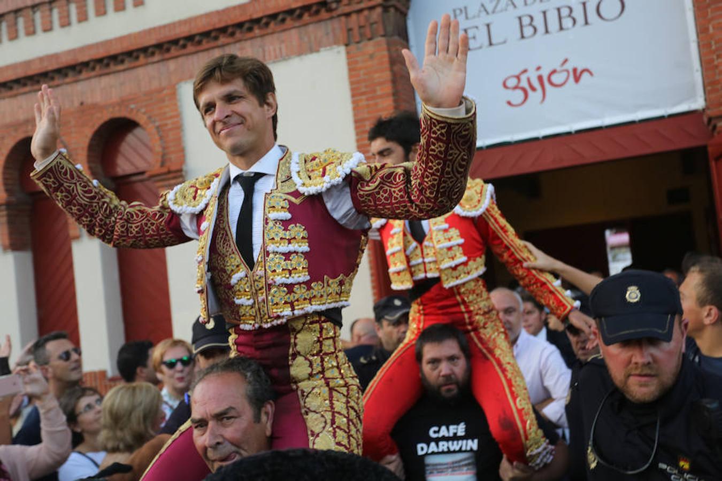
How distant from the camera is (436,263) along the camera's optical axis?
443 centimetres

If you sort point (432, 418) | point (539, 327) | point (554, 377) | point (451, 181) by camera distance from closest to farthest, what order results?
point (451, 181) < point (432, 418) < point (554, 377) < point (539, 327)

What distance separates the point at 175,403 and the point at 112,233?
3.38m

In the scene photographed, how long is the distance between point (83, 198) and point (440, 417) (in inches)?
93.4

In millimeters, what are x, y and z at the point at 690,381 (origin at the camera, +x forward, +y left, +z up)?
(2697, -959, -411)

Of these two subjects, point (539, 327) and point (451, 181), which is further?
point (539, 327)

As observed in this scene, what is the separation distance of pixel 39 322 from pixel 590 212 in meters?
8.40

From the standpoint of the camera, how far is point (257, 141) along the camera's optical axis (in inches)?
119

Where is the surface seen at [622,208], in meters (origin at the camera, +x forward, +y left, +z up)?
(14.61, -4.12, 0.51)

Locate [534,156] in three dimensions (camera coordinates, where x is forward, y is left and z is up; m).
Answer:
(9.93, -1.85, 0.90)

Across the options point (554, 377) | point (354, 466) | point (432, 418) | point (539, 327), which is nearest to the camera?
point (354, 466)

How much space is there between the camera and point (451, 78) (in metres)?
2.57

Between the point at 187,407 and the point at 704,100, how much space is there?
647 centimetres

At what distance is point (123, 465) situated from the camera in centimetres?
386

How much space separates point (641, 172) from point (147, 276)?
761 centimetres

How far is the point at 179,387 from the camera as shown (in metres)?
6.26

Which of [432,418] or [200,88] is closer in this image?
[200,88]

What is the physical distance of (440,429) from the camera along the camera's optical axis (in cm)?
478

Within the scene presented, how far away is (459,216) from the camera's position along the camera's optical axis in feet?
14.7

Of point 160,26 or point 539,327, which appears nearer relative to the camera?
point 539,327

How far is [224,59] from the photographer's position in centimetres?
295

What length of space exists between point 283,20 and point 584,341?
656 centimetres

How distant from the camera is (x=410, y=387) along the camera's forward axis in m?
4.65
